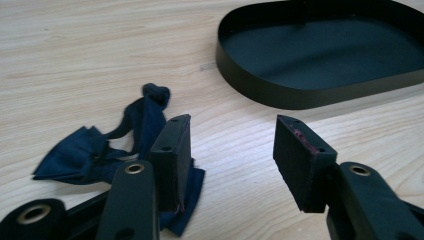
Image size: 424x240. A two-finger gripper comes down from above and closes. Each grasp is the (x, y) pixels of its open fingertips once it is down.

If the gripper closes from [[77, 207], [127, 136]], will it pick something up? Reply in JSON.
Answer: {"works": true}

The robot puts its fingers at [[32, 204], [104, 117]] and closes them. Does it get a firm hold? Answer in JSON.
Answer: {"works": true}

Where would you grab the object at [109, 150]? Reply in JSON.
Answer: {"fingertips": [[55, 202], [113, 124]]}

